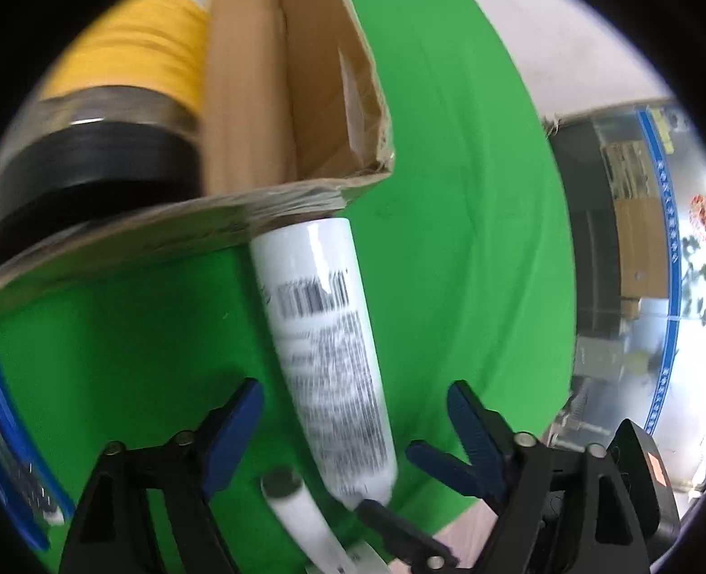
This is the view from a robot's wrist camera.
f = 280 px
Prompt: From the camera, how far is point (543, 111)? Report lengths in feet.
Response: 3.6 feet

Prompt: From the camera, how far is point (480, 287)? Report lengths in feet.
Response: 0.7 feet

Prompt: From the camera, how far is point (576, 220)? Report lengths in feet.
Response: 4.3 feet

Prompt: From the camera, how far is point (581, 373)? Report lengths in feet.
Response: 4.6 feet

Prompt: From the camera, how far is point (579, 356)? Report lengths in feet.
Response: 4.6 feet

